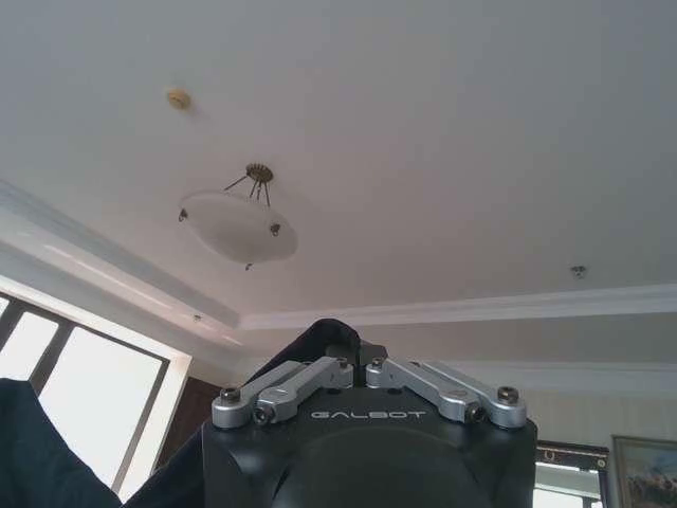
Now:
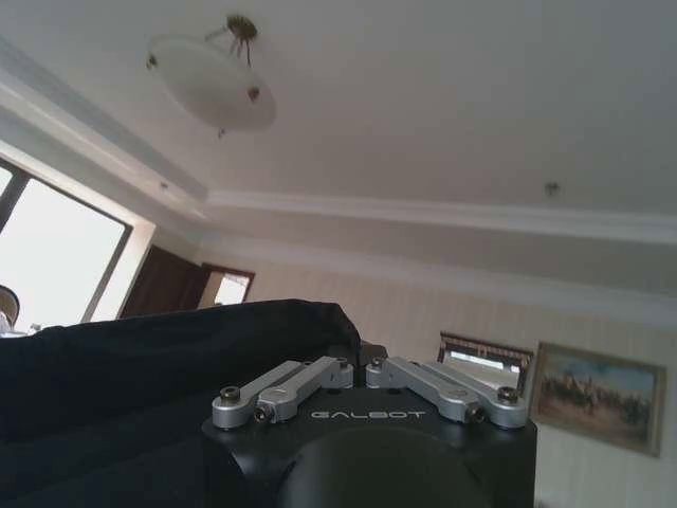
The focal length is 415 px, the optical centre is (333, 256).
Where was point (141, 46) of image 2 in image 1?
[172, 200]
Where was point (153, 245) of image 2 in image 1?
[190, 376]
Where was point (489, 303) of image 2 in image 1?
[544, 396]
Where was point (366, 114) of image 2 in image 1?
[381, 229]
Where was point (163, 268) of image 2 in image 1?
[200, 399]
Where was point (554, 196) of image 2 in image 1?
[582, 277]
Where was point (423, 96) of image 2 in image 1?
[432, 207]
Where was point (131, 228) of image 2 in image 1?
[168, 362]
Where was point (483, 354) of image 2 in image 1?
[551, 455]
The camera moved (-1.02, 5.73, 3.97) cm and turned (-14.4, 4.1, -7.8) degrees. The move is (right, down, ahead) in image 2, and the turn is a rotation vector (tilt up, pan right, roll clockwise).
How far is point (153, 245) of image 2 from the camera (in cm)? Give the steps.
Match in image 1: (190, 376)
Lens distortion: small
Corrected for the turn = (190, 376) rotated by (14.4, -4.1, 7.8) degrees = (153, 248)
Disparity in y = 248 - 245 = 3 px, too small to triangulate
Depth by eye ≈ 485.4 cm
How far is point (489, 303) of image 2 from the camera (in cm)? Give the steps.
Match in image 1: (544, 396)
Lens distortion: small
Corrected for the turn = (544, 396) rotated by (14.4, -4.1, 7.8) degrees = (485, 307)
Disparity in x = 485 - 489 = -4 px, too small to triangulate
Depth by eye ≈ 356.7 cm
